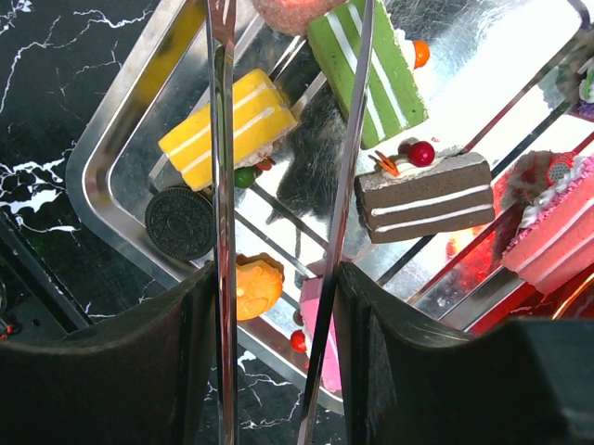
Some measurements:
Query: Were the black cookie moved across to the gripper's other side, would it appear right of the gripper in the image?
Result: yes
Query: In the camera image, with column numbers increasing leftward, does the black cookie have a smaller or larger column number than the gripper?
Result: larger
